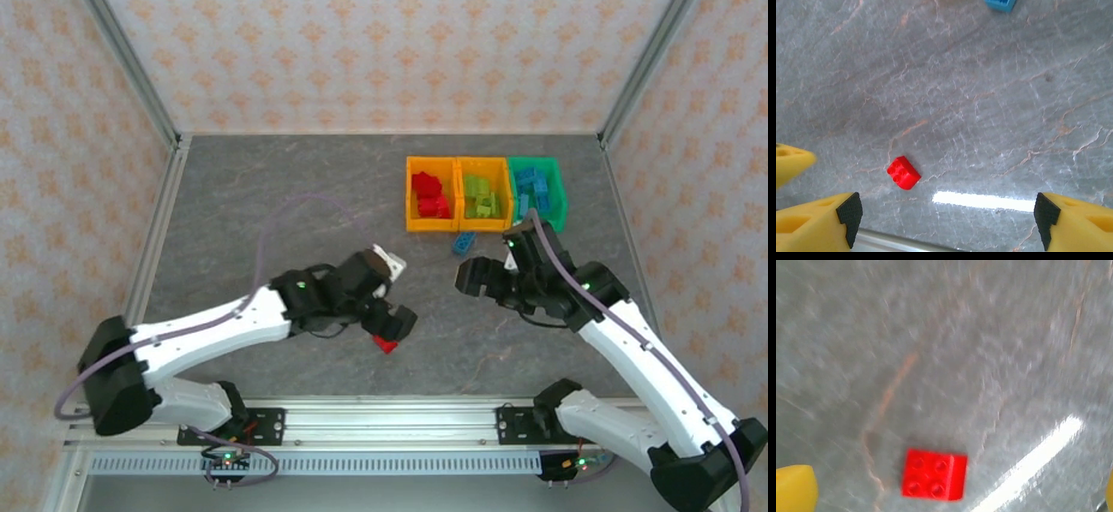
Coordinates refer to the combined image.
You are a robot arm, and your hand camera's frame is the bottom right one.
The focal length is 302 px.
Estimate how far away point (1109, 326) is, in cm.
27.4
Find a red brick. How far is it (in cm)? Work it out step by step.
Position in the image: (934, 474)
Opposite edges: (903, 471), (965, 479)
Size in the image = √((965 - 903)² + (479 - 471)²) = 63 px
True size ≈ 4.7 cm
Depth = focal length × true size / size in the image = 302 × 4.7 / 63 = 22.5 cm
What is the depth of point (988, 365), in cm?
24.9
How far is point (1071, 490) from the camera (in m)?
0.24
